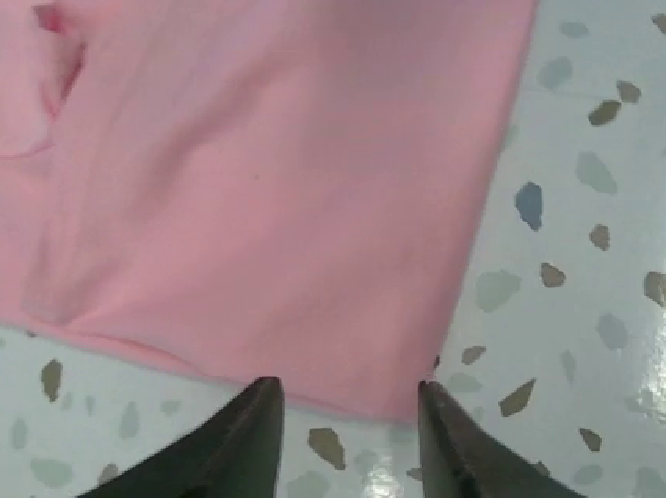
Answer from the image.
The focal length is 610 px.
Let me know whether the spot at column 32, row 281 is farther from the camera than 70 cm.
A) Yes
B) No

B

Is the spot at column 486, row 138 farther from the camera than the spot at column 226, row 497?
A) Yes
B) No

A

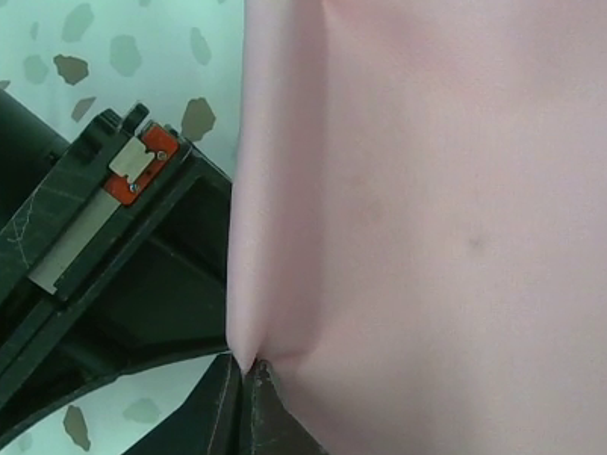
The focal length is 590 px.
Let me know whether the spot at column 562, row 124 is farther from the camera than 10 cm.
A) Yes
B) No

A

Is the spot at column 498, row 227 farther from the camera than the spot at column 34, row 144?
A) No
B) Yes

B

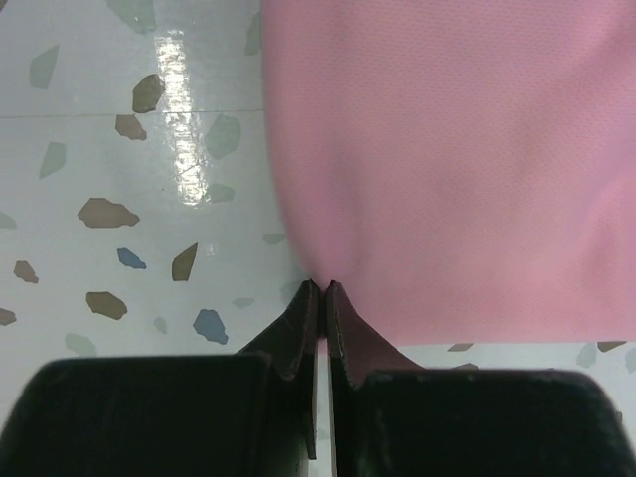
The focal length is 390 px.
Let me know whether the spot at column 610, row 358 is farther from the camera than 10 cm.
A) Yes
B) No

A

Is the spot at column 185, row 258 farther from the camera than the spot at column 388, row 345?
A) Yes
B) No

A

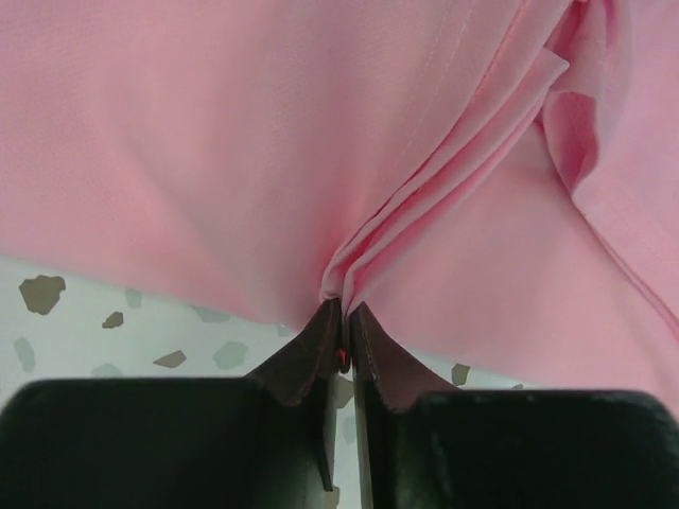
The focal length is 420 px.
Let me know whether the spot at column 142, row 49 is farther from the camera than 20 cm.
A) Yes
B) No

B

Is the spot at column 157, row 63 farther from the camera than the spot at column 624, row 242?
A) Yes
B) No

B

